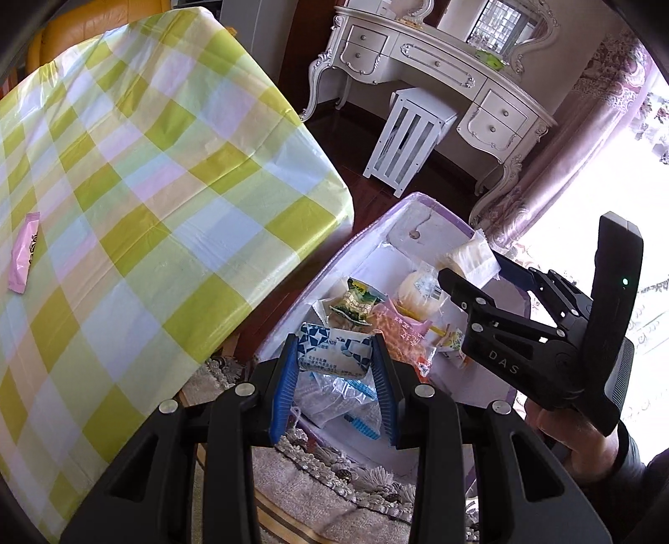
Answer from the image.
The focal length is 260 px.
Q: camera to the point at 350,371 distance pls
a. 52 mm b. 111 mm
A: b
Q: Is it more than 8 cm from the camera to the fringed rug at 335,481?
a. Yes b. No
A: a
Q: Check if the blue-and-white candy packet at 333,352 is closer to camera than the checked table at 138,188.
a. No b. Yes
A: b
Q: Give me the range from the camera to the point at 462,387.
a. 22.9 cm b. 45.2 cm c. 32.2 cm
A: c
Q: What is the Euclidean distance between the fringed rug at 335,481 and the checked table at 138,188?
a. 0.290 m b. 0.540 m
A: a
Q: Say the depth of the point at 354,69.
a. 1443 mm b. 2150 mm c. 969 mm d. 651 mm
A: c
